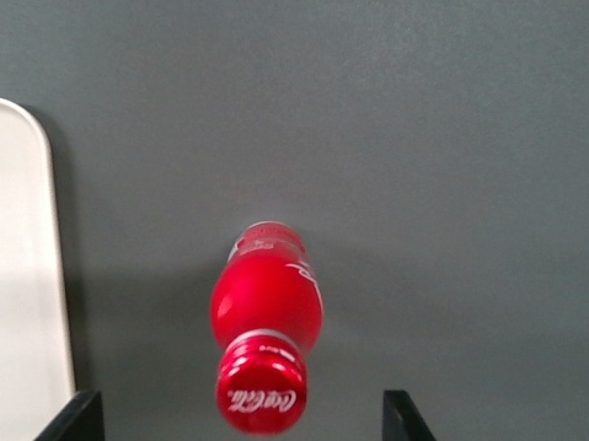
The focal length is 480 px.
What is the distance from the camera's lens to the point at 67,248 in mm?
312

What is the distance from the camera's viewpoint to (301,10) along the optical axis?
0.987 feet

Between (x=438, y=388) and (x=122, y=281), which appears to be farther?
(x=438, y=388)

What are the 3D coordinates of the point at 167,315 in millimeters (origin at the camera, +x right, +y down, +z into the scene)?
(-88, 66, 322)

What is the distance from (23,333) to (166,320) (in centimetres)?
10.1

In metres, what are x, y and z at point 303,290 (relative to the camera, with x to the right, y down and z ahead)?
(0.003, 0.029, 0.194)

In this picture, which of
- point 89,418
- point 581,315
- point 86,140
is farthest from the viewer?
point 581,315

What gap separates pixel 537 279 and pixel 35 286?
1.137 ft

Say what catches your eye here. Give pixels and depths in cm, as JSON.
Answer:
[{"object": "coke bottle", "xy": [264, 324], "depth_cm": 16.7}]

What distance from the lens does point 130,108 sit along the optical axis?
303 mm

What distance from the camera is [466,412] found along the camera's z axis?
344 millimetres

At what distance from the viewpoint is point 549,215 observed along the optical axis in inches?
12.91

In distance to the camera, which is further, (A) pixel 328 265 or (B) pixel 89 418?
(A) pixel 328 265

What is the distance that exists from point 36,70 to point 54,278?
0.136 metres

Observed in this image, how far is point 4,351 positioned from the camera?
319 millimetres

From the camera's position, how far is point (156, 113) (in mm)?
304

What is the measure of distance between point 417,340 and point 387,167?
12.3 centimetres

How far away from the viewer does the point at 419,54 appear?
309 millimetres
